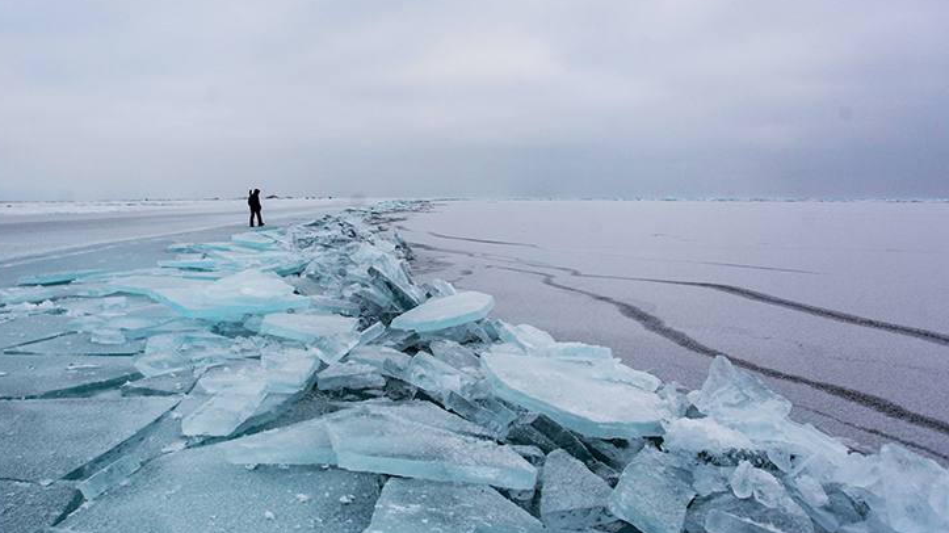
<question>I'd like the distance from the camera to point <948, 492>.</question>
<answer>~2.15 meters.</answer>
<question>What depth does the camera see the ice shard at <235, 510> at?</question>
<answer>~2.24 meters.</answer>
<question>Looking at this photo, what's the depth of point <415, 473>?</question>
<answer>~2.34 meters.</answer>
<question>Tell me the distance from the viewpoint to point <891, 479>.</question>
<answer>~2.22 meters.</answer>
<question>Guess how far point <582, 507> is from the lens.</question>
<answer>~2.24 meters.</answer>
<question>Distance, the ice shard at <235, 510> to point <891, 479>?</question>
<answer>~2.31 meters.</answer>
